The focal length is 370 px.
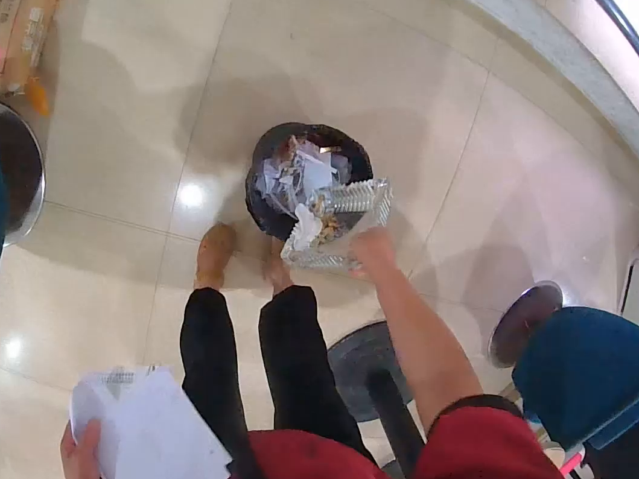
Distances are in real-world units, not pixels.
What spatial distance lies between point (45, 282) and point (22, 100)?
622 millimetres

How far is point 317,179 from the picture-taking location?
32.02 inches

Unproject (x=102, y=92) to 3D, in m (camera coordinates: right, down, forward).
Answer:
(-0.561, -0.398, 0.805)

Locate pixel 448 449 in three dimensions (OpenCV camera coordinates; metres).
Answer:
(0.105, 0.158, 0.241)

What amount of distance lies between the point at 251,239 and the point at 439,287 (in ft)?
2.305

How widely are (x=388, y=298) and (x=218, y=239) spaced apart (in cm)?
64.5

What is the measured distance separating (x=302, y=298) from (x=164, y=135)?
1.821 feet

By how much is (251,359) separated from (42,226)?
791 millimetres

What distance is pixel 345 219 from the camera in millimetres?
719

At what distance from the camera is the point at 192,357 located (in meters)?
0.725

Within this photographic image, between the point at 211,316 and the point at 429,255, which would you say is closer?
the point at 211,316

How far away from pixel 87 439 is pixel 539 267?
163.6 cm

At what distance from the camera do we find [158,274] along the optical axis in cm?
104.6

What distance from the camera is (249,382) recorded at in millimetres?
756

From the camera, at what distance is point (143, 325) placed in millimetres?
1077

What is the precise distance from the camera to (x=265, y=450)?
0.444 m

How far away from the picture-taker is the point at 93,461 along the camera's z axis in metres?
0.316

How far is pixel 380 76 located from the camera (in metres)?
0.956

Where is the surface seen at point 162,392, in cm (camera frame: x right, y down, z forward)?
(-16.9, 17.3, 36.0)
